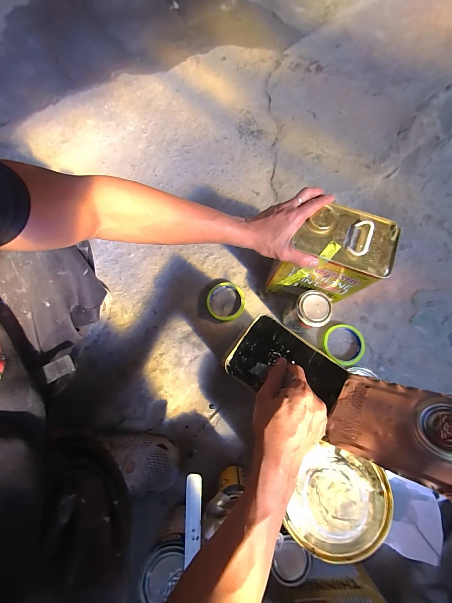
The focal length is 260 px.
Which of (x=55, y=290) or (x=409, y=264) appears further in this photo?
(x=409, y=264)

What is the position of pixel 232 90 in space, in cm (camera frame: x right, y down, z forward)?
(2.6, -82.5, 101.3)

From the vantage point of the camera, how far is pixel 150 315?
0.654 meters

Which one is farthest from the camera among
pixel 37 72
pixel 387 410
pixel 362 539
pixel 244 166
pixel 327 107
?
pixel 37 72

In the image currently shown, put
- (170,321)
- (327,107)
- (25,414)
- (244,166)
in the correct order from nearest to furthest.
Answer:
(25,414) < (170,321) < (244,166) < (327,107)

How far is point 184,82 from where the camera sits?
1034 mm

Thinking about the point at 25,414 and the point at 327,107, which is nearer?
the point at 25,414

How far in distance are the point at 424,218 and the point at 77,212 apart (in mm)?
868

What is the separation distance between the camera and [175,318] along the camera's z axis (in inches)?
25.49

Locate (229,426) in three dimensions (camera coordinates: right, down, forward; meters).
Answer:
(0.008, 0.285, 0.589)

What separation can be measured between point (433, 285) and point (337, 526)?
617 millimetres

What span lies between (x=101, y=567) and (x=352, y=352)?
600mm

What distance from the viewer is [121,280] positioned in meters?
0.698

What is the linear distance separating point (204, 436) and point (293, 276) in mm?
406

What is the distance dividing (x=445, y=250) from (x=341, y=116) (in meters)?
0.564

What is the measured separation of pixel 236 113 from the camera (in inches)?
37.60

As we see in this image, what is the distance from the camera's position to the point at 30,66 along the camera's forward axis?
109.2 cm

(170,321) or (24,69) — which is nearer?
(170,321)

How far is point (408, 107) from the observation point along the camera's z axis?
84.1 cm

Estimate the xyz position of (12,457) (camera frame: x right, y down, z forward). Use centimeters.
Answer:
(-19.9, 14.5, 24.1)

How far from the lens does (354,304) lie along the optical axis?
0.662 m

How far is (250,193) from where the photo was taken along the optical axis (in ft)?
2.589

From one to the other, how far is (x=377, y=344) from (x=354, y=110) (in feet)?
2.650
